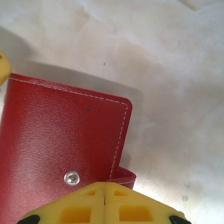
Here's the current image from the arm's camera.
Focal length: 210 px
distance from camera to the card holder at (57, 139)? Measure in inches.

Approximately 4.5in.

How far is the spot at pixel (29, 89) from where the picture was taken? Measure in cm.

Its depth is about 11.6cm.

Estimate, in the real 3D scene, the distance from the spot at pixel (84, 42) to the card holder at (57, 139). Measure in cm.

I'd say 6.2cm.

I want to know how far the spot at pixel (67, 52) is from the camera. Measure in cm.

Roughly 13.0cm from the viewpoint.

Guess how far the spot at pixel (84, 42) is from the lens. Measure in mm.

Depth: 129mm.

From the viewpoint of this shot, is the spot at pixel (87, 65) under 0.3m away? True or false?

True

